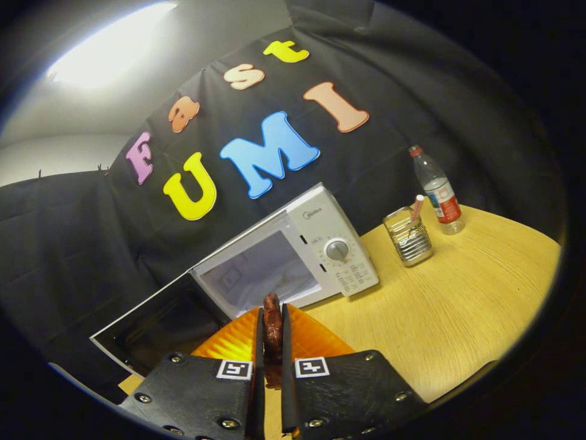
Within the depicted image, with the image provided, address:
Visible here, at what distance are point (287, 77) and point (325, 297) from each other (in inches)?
40.00

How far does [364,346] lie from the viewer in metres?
0.227

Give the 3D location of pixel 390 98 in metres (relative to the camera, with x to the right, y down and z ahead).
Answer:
(0.435, -0.597, 0.628)

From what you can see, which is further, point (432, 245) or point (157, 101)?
point (157, 101)

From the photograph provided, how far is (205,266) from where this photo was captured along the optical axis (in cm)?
42.0

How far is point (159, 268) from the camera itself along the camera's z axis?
37.40 inches

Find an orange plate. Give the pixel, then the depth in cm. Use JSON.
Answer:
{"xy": [316, 341], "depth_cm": 8.6}

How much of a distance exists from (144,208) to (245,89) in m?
0.933

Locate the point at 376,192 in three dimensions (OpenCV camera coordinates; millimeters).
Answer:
(322, -120, 713)

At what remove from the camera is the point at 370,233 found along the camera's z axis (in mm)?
622

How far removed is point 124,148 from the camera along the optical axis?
0.943 m

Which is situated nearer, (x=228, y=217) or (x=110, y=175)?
(x=228, y=217)

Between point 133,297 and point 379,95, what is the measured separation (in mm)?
1690

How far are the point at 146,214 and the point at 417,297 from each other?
127.4 cm

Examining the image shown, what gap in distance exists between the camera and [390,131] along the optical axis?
26.13 inches

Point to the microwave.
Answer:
(298,253)

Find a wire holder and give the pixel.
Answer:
(409, 236)

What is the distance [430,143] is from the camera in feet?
2.015

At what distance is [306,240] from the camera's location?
0.343m

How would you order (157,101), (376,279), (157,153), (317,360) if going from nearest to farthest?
(317,360) → (376,279) → (157,153) → (157,101)
